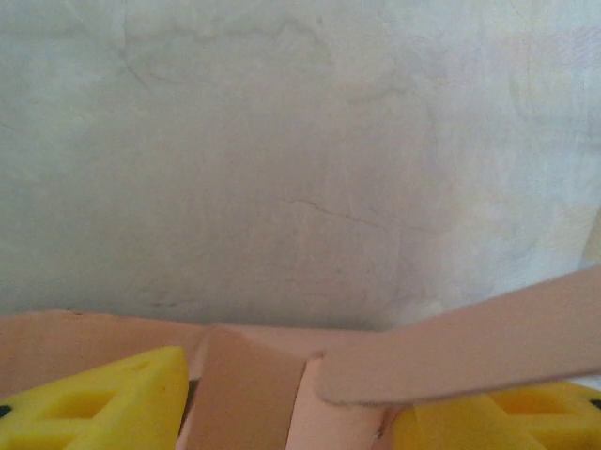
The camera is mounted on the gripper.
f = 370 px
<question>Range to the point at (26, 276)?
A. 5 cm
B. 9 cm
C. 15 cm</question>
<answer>B</answer>
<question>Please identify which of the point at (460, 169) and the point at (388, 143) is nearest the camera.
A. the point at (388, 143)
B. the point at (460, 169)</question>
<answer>A</answer>
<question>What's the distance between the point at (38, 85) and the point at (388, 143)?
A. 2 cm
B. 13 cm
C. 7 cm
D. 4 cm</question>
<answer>B</answer>
